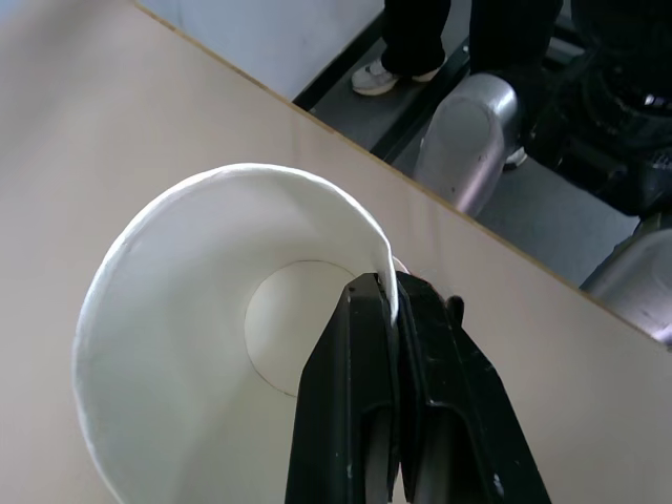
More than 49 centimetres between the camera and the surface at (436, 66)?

Yes.

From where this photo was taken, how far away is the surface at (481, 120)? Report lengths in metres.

0.409 metres.

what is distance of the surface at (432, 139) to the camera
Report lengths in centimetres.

46.1 centimetres.

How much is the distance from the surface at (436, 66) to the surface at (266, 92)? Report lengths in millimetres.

880 millimetres.

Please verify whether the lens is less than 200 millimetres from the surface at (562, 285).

No.

